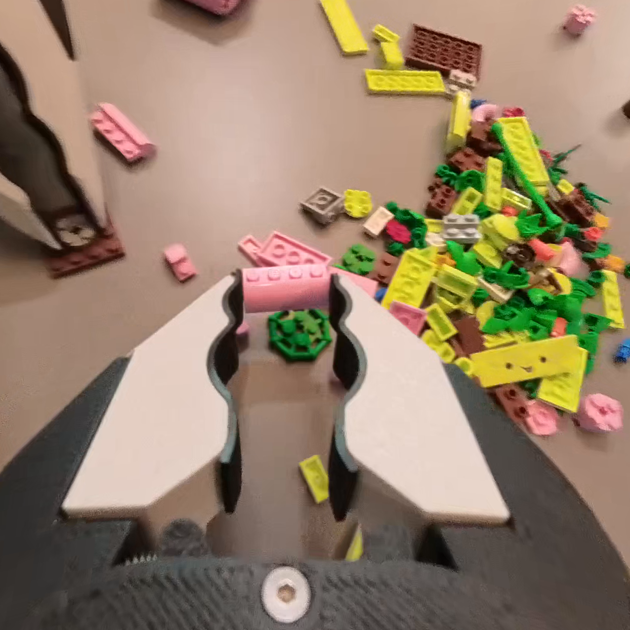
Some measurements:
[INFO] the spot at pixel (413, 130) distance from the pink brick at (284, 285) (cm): 15.0
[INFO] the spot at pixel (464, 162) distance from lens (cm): 22.5
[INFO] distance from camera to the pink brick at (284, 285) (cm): 14.8
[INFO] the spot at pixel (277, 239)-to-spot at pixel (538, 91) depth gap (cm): 7.9
